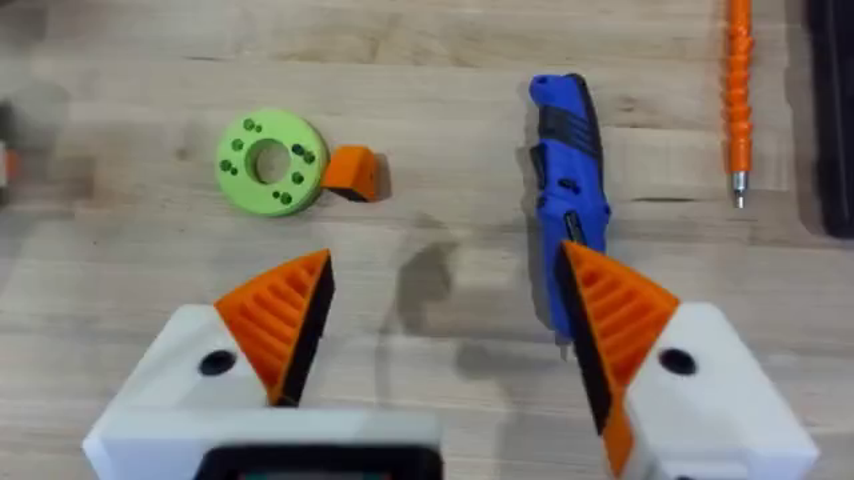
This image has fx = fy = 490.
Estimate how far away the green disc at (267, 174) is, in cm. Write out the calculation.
Physical span ≈ 8.5 cm
Endpoints: (257, 212), (284, 112)
Span in pixels = √((284 - 257)² + (212 - 112)²) = 104 px
Distance from the camera = focal length · physical span / span in pixels = 490 · 8.5 / 104 = 40.0 cm
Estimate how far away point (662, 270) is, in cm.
39.6
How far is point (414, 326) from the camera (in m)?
0.404
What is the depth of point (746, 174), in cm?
38.6
